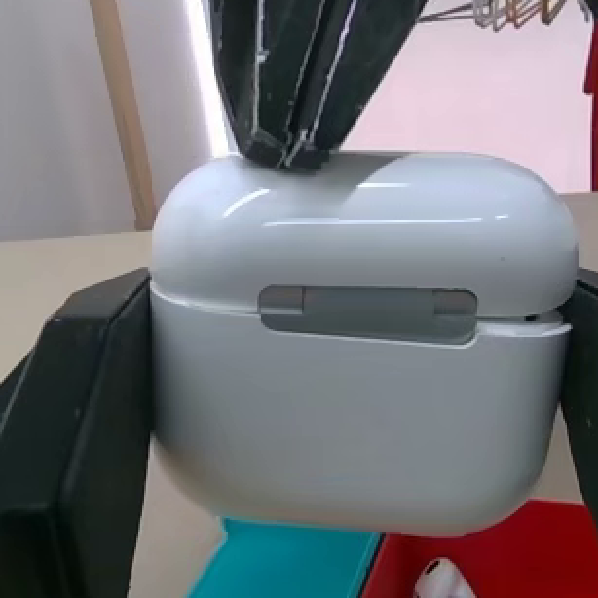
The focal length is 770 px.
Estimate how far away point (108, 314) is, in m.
0.08
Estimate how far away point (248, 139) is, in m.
0.09
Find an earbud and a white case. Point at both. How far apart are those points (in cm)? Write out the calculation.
Earbud: pixel (439, 587), depth ~ 25.6 cm
White case: pixel (326, 425), depth ~ 8.8 cm
Offset in the image plane ~ 10.5 cm
Depth offset = 25.6 - 8.8 = 16.8 cm
Total distance = sqrt(offset in the image plane**2 + depth offset**2) = sqrt(10.5**2 + 16.8**2) = 19.8 cm
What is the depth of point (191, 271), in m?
0.08
